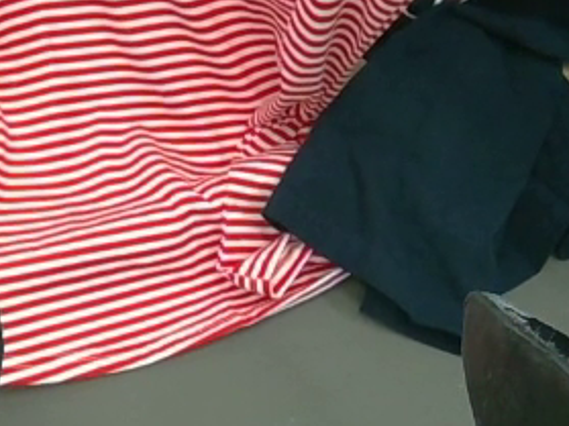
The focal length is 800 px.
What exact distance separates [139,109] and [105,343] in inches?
6.51

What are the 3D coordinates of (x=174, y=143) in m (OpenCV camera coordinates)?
(-0.079, -0.049, 0.560)

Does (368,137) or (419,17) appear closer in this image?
(368,137)

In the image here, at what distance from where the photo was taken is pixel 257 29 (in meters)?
0.546

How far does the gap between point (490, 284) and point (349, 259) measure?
9.5cm

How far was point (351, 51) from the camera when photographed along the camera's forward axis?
1.580 feet

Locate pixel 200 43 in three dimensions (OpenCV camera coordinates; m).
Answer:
(-0.058, -0.117, 0.548)

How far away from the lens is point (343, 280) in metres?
0.555

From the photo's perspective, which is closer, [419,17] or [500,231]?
[500,231]

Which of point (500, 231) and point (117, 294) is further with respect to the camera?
point (500, 231)

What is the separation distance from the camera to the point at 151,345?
1.656ft

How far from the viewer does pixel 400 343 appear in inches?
20.59

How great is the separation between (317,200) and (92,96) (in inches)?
6.69

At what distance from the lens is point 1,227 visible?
1.652ft

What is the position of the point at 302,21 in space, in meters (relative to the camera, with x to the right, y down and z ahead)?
(0.010, -0.110, 0.457)

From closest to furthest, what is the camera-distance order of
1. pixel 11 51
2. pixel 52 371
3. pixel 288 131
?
pixel 52 371, pixel 11 51, pixel 288 131

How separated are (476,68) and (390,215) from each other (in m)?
0.144

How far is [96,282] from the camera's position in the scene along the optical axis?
0.505 m

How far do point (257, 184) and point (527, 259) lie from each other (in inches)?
7.65

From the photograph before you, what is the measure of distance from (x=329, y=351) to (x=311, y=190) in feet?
0.346

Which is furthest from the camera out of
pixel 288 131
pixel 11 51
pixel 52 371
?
pixel 288 131

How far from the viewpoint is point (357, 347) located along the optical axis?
520 mm

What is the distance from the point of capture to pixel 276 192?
1.739 ft
